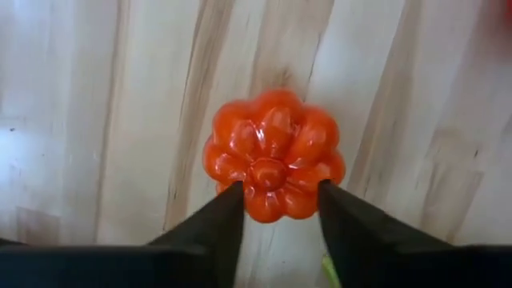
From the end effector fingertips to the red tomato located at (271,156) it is 0.028 meters.
